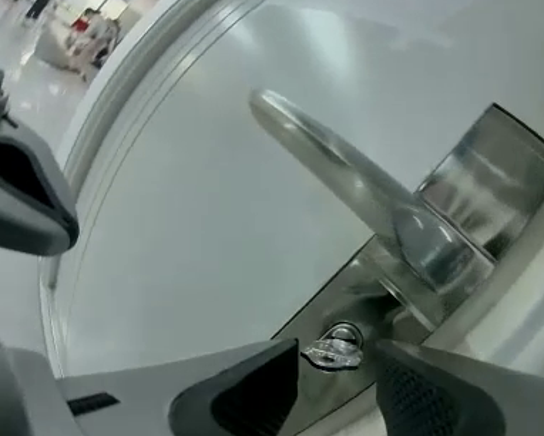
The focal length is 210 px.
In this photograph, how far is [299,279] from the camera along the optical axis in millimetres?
148

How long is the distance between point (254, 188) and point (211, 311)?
0.114 m

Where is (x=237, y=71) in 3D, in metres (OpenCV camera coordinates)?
(-0.054, -0.191, 0.267)

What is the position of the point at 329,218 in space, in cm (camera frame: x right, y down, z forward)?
(4.0, 0.0, 14.7)

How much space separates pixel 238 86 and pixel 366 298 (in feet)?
0.889

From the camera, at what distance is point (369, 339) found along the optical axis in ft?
0.341

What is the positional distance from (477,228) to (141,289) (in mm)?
343

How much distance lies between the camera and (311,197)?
0.159 m

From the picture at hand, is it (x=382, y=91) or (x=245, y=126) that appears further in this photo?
(x=245, y=126)

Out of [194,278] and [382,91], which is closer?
[382,91]

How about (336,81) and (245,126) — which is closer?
(336,81)

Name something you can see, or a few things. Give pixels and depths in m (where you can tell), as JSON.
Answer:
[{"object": "small silver key", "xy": [339, 348]}, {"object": "steel plate", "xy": [492, 190], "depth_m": 0.086}]

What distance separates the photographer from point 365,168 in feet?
0.237

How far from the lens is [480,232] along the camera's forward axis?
0.085 m

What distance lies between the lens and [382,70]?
154mm

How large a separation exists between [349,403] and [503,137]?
0.683ft

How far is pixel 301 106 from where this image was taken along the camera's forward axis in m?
0.189

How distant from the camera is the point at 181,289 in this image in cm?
21.5
